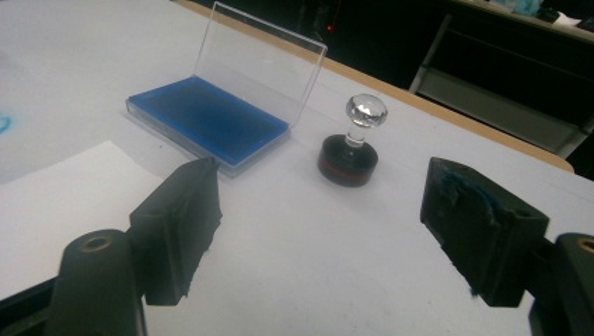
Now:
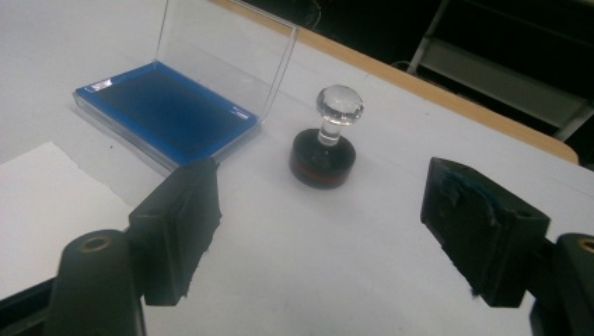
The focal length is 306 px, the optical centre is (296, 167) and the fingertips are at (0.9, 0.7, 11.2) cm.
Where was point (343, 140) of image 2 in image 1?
[366, 145]
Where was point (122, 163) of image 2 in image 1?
[172, 160]
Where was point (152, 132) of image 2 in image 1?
[197, 133]
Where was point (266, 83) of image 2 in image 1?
[295, 96]
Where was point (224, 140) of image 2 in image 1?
[261, 143]
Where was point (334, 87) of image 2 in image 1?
[361, 95]
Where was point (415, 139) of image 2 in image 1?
[426, 147]
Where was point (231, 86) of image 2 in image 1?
[263, 98]
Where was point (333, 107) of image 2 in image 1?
[362, 110]
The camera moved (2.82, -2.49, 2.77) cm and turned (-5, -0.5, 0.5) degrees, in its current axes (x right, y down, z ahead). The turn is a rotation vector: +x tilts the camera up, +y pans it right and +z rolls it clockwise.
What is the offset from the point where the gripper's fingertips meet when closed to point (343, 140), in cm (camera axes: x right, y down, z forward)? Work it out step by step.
Match in image 1: (366, 145)
Lens distortion: small
Without the rotation = (366, 145) rotated by (5, 0.5, -0.5) degrees = (369, 117)
Shift in x = 369 − 343 = 26 px
Pixels from centre = 369 − 296 = 73 px
Depth = (focal length × move right − pixels from centre × move ahead) ÷ shift = (306 × 2.82 − 73 × 2.77) ÷ 26 = (862.92 − 202.21) ÷ 26 = 660.71 ÷ 26 = 25.4 cm
Right of the camera = (x − centre x) × depth ÷ focal length = (343 − 296) × 25.4 ÷ 306 = 3.9 cm
Down from the camera = (y − centre y) × depth ÷ focal length = (140 − 167) × 25.4 ÷ 306 = -2.2 cm
From the fingertips = (right, down, depth) − fingertips = (3.9, -2.2, 25.4) − (0.9, 0.7, 11.2) = (3.0, -2.9, 14.2) cm
Between the fingers? no
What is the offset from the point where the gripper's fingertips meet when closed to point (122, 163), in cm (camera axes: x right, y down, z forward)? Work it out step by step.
Match in image 1: (172, 160)
Lens distortion: small
Without the rotation = (172, 160) rotated by (5, 0.5, -0.5) degrees = (174, 134)
Shift in x = 174 − 122 = 52 px
Pixels from centre = 174 − 296 = -122 px
Depth = (focal length × move right − pixels from centre × move ahead) ÷ shift = (306 × 2.82 − (-122) × 2.77) ÷ 52 = (862.92 − (-337.94)) ÷ 52 = 1200.86 ÷ 52 = 23.1 cm
Right of the camera = (x − centre x) × depth ÷ focal length = (122 − 296) × 23.1 ÷ 306 = -13.1 cm
Down from the camera = (y − centre y) × depth ÷ focal length = (163 − 167) × 23.1 ÷ 306 = -0.3 cm
From the fingertips = (right, down, depth) − fingertips = (-13.1, -0.3, 23.1) − (0.9, 0.7, 11.2) = (-14.0, -1.0, 11.9) cm
Between the fingers? no
